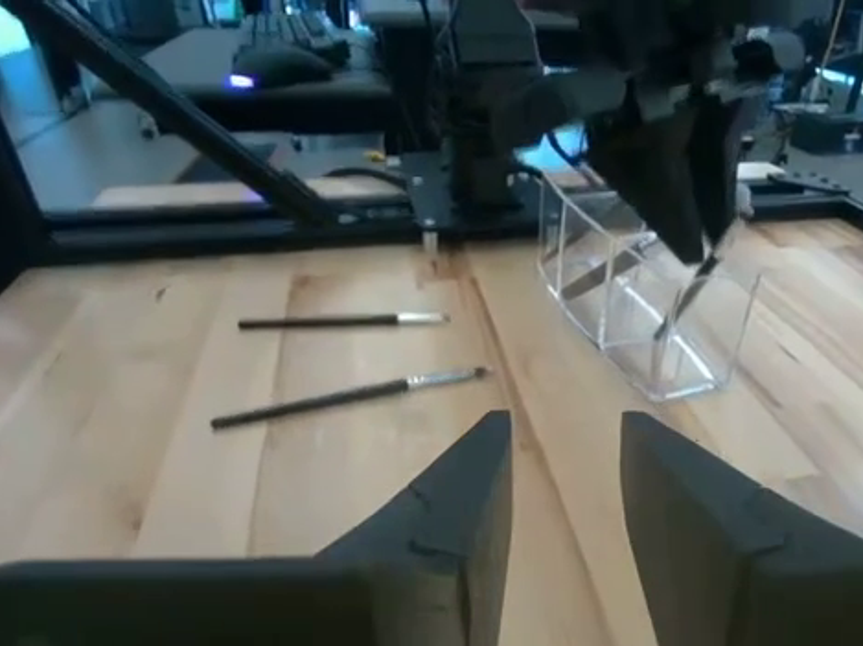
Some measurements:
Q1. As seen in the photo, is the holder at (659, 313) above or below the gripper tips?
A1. Above.

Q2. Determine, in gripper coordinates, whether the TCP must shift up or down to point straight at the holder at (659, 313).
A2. Down.

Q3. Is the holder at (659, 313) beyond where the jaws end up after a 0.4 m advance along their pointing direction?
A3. Nope.

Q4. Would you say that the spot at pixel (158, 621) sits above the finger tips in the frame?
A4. Nope.

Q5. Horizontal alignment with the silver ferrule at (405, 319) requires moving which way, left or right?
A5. Left.

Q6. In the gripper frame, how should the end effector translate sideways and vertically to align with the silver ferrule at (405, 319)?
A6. 0.083 m left, then 0.075 m down.

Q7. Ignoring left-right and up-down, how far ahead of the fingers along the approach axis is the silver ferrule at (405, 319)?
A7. 0.282 m.

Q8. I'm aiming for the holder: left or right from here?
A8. Right.

